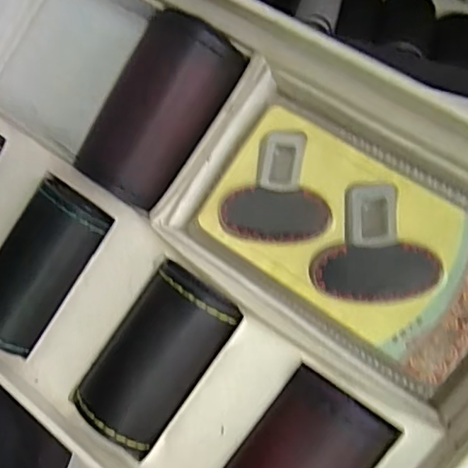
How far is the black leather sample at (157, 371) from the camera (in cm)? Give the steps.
Edge pixels: (206, 285), (101, 434)
True span ≈ 10.7 cm
Span in pixels = √((206 − 101)² + (434 − 285)²) = 182 px
Focal length ≈ 520 px
Depth = focal length × true span ÷ span in pixels = 520 × 10.7 ÷ 182 = 30.6 cm
